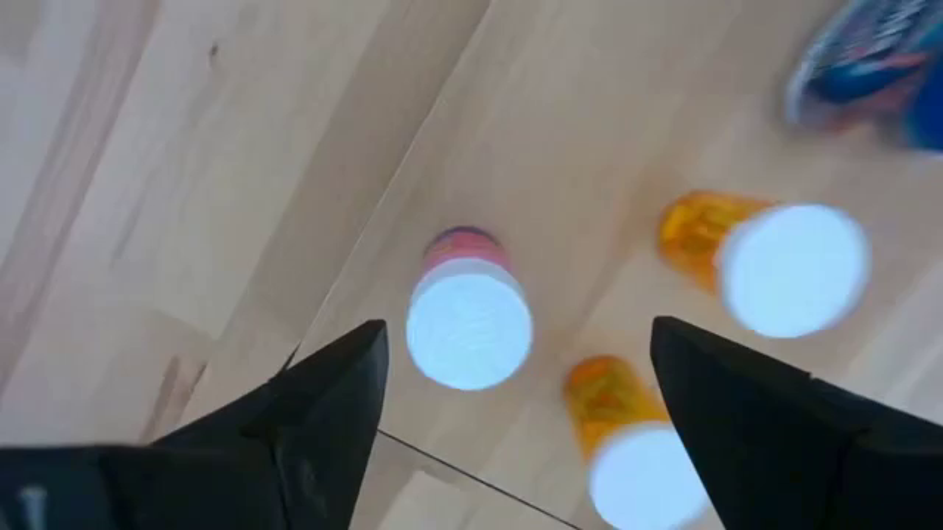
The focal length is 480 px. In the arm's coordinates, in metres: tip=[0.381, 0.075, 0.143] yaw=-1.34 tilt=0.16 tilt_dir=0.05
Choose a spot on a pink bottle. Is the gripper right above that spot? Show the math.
Pink bottle: at (470, 324)
Spot straight below the gripper: (500, 299)
Gap right in the image ≈ -0.009 m
Gap up in the image ≈ -0.007 m
Image right, in the arm's axes = (cos(yaw), sin(yaw)) = (cos(-1.34), sin(-1.34)) = (0.229, -0.973)
Image up, in the arm's axes = (-sin(yaw), cos(yaw)) = (0.973, 0.229)
Move = gap right × image right + gap up × image up = -0.009 × (0.229, -0.973) + (-0.007) × (0.973, 0.229) = (-0.009, 0.007) m
Goal = tip + move = (0.381, 0.075) + (-0.009, 0.007) = (0.372, 0.082) m
Distance to move = √((-0.009)² + 0.007²) = 0.011 m
Lined up (within 0.02 m)? 0.011 < 0.02, so yes
